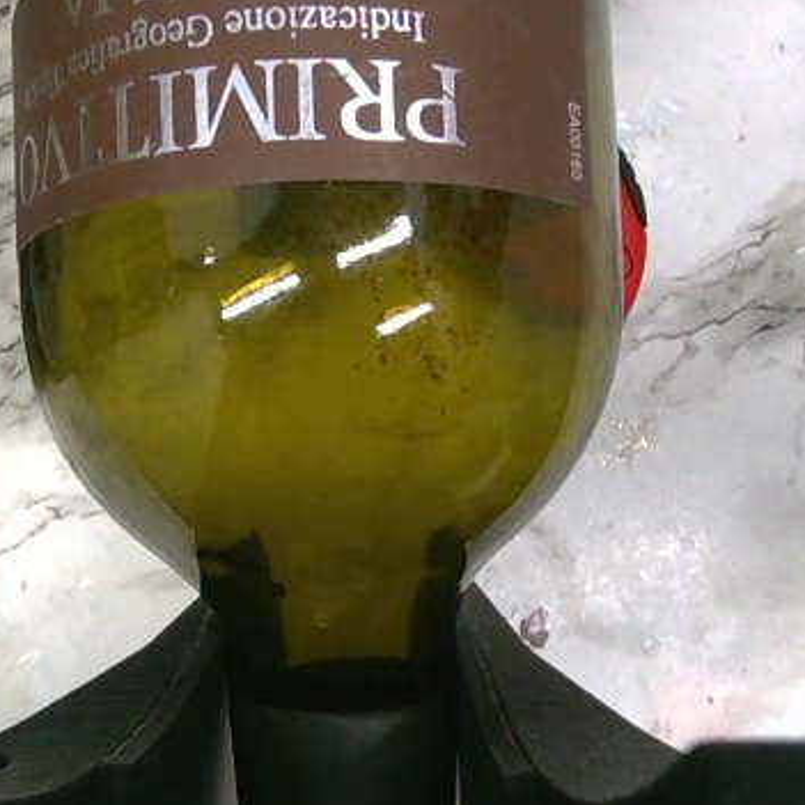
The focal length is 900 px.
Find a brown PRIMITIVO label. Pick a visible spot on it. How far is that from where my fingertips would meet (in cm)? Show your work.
Where the fingertips would meet: pixel (349, 595), depth ≈ 14.9 cm
Brown PRIMITIVO label: pixel (207, 51), depth ≈ 7.9 cm
Forward = object depth − fingertip depth = 7.9 − 14.9 = -7.0 cm
Right of the fingertips ≈ -1.0 cm
Down from the fingertips ≈ -5.7 cm
Total distance = √(forward² + right² + down²) = √((-7.0)² + (-1.0)² + (-5.7)²) = 9.1 cm
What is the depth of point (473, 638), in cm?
11.2
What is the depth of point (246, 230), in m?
0.081
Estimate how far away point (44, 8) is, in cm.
8.8
